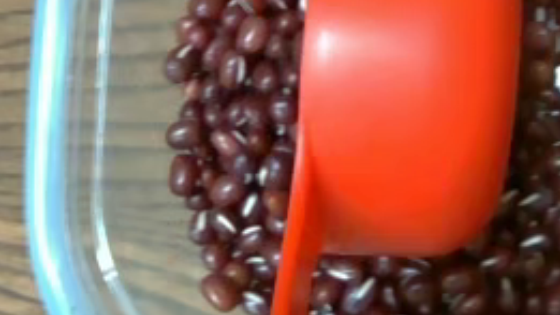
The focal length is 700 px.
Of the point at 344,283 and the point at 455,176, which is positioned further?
the point at 344,283

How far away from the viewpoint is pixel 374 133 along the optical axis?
0.308ft

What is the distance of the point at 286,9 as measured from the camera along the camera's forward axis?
136 mm

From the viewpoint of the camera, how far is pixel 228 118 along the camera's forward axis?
14.2 centimetres

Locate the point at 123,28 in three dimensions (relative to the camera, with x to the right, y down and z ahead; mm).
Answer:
(-46, -38, 206)

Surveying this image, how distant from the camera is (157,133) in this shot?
200 mm

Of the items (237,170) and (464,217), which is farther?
(237,170)

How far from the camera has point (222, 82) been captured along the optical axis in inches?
5.59

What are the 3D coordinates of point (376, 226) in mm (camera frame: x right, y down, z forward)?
(14, 10, 100)

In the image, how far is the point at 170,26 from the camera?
7.83 inches

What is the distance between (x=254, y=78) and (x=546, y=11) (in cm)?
5.6

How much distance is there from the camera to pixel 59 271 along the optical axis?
0.12 metres

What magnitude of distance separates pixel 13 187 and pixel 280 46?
125 millimetres

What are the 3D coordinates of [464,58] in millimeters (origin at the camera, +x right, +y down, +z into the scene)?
(25, -13, 94)

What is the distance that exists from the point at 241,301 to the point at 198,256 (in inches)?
2.31

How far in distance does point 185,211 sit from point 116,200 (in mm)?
24

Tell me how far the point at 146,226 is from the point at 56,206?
0.261 ft

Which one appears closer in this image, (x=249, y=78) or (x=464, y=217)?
(x=464, y=217)

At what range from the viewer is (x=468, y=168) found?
96mm

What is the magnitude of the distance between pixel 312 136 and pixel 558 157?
0.06 meters

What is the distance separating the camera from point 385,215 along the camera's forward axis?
0.324 ft
